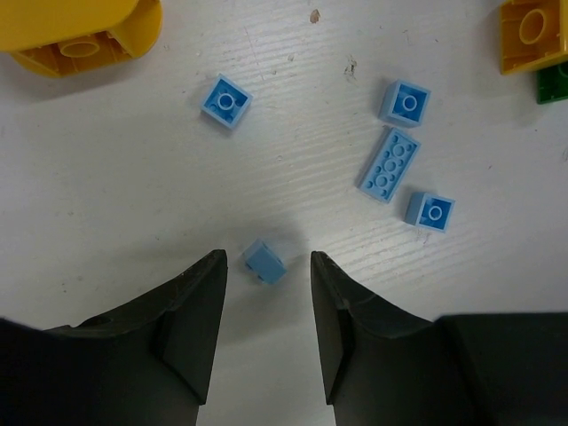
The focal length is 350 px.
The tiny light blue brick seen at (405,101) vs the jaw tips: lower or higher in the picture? The tiny light blue brick seen at (405,101) is higher in the picture.
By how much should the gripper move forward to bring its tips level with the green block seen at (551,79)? Roughly 7.0 cm ahead of the tips.
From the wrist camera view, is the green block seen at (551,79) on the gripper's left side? nope
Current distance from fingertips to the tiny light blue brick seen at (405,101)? Looks like 8.9 cm.
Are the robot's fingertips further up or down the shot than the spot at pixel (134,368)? In the shot, the robot's fingertips appear further up.
